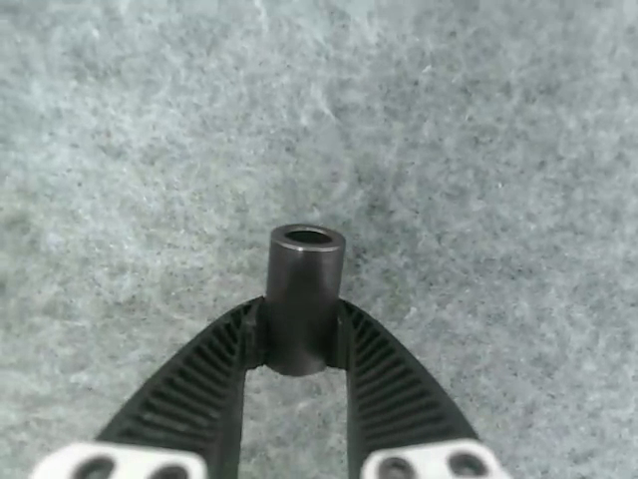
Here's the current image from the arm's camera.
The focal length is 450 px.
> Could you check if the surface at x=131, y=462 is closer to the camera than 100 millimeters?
yes
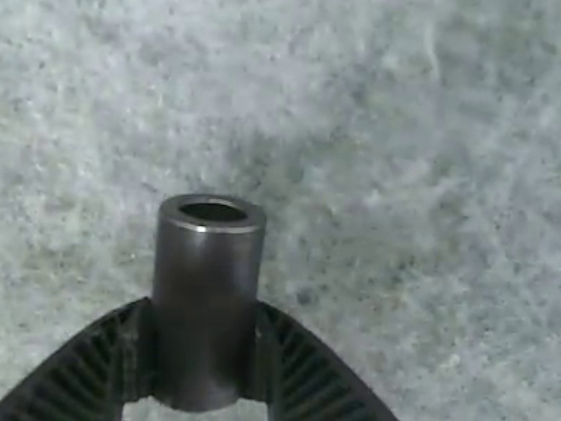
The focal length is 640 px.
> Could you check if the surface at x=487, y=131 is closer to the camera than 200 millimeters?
yes
